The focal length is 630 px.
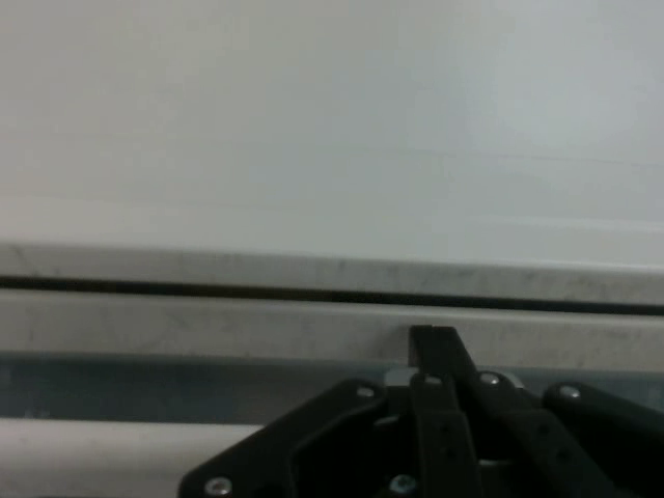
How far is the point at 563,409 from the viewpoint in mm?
134
